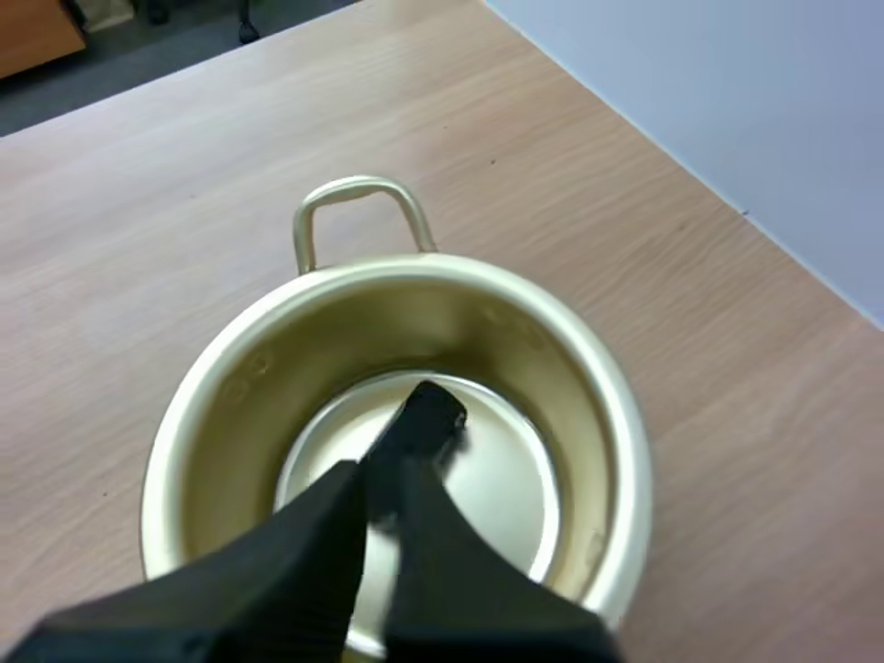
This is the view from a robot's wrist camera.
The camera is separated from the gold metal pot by 21.8 cm.
